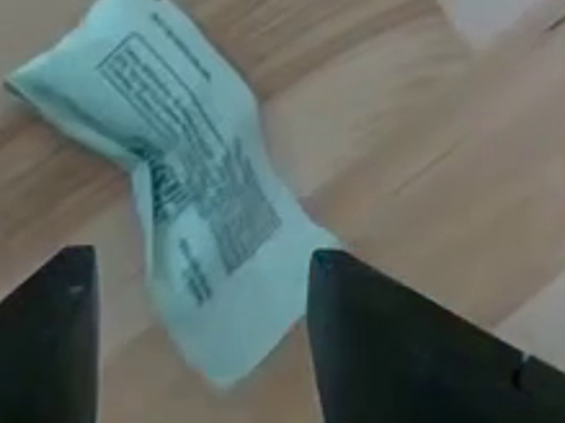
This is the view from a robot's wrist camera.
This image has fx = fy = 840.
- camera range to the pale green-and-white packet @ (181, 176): 13 cm
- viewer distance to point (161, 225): 13 cm
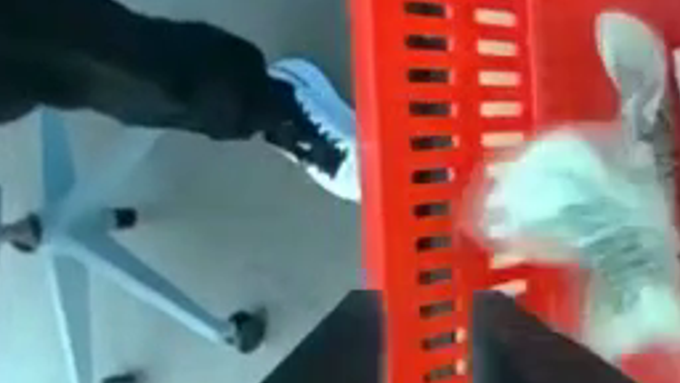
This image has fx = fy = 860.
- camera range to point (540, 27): 20 cm
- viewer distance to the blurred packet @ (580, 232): 19 cm
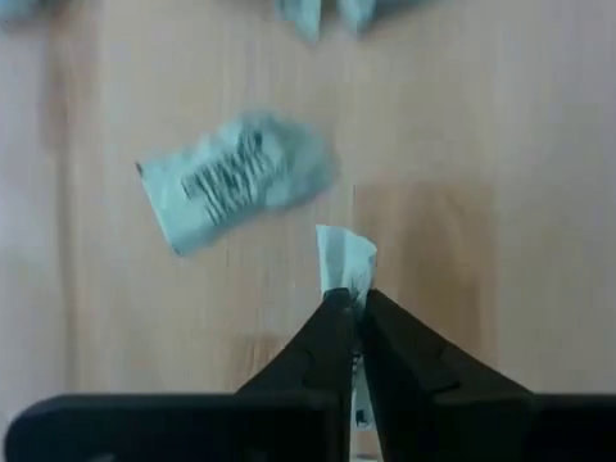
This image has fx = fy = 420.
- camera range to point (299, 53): 14 cm
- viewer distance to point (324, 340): 7 cm
